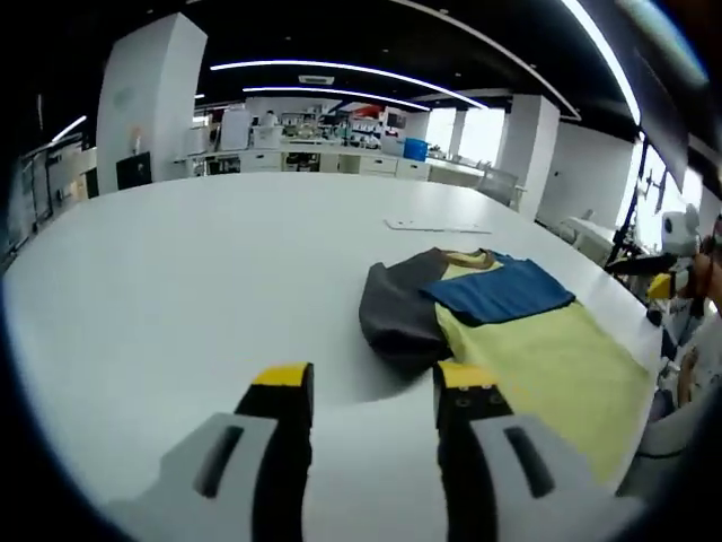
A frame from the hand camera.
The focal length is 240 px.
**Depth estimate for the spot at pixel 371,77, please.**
186.8 in

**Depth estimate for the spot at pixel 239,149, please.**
71.9 in

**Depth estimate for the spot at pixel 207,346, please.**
7.0 in

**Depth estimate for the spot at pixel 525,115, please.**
124.8 in

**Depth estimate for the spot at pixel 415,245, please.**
17.0 in

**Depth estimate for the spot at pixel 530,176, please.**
136.3 in

